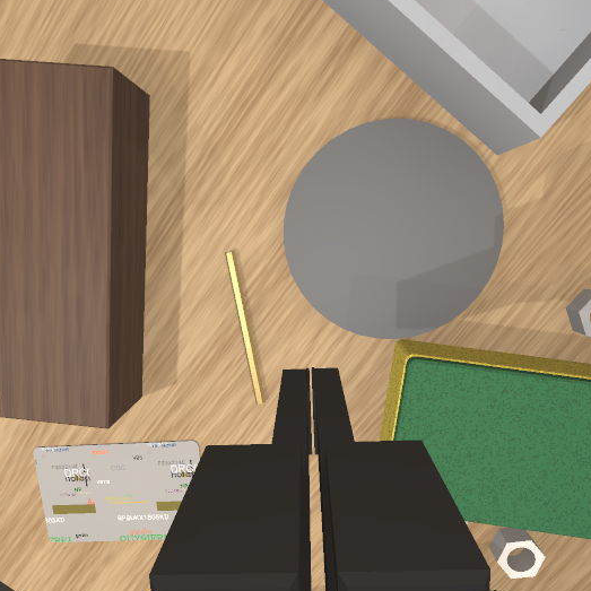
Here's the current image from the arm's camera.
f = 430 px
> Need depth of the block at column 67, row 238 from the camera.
6.4 in.
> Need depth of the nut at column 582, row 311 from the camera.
7.1 in.
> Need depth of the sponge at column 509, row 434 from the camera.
6.6 in.
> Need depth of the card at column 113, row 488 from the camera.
8.6 in.
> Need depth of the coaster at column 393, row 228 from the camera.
7.3 in.
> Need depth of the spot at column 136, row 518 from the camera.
8.6 in.
